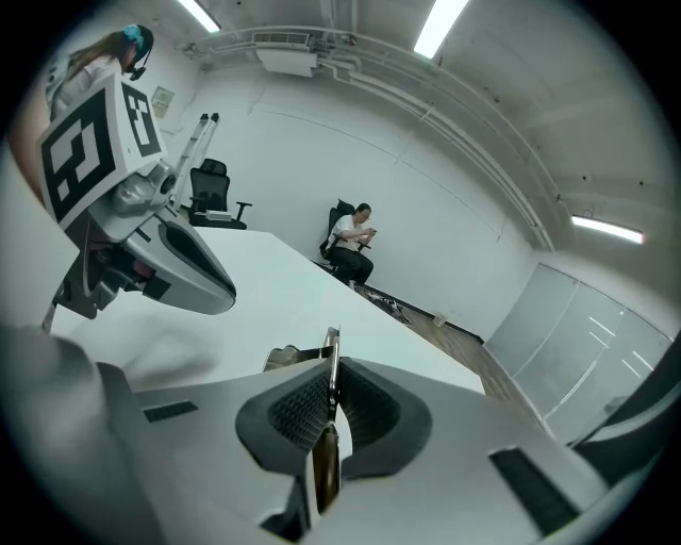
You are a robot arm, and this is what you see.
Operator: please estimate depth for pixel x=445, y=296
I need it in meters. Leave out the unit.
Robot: 2.795
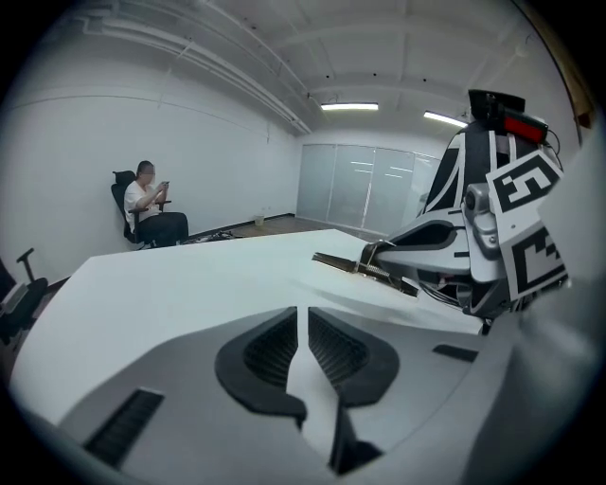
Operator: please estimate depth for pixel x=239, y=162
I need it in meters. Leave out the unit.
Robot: 2.541
